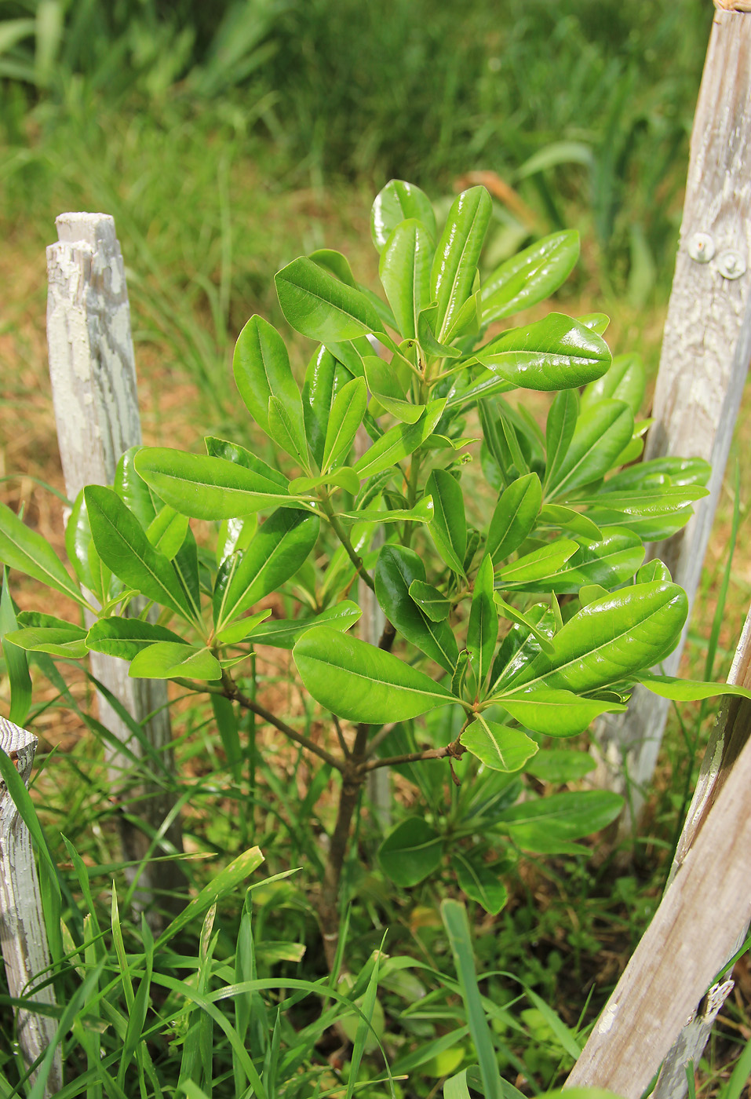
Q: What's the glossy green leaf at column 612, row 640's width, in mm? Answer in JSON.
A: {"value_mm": 33}
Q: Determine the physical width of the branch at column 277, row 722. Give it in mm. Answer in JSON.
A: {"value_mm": 5}
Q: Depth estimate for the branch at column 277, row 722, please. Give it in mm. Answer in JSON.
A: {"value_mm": 558}
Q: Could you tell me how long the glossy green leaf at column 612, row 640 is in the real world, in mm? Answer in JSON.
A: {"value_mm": 77}
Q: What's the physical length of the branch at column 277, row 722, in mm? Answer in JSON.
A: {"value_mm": 73}
